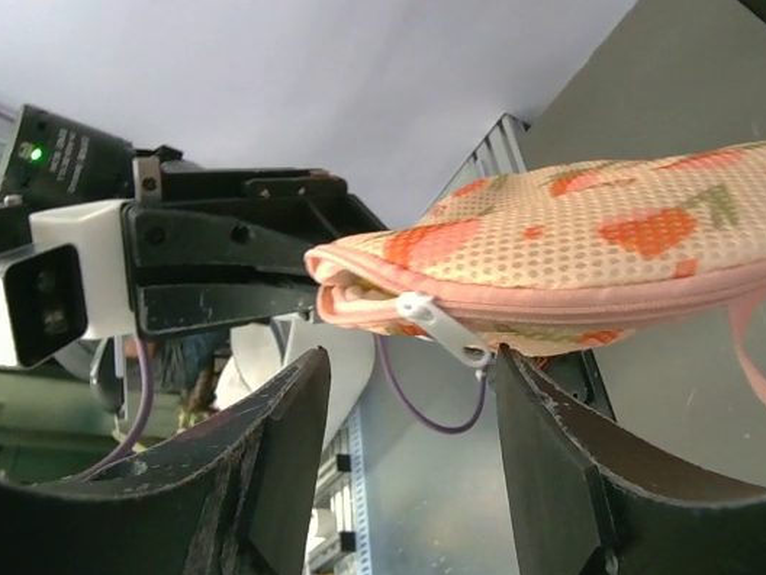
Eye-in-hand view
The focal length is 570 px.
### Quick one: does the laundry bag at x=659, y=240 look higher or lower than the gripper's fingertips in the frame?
higher

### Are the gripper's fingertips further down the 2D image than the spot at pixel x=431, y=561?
no

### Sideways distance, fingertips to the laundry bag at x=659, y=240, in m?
right: 0.057 metres

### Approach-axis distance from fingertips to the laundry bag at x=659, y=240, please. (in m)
approx. 0.011 metres

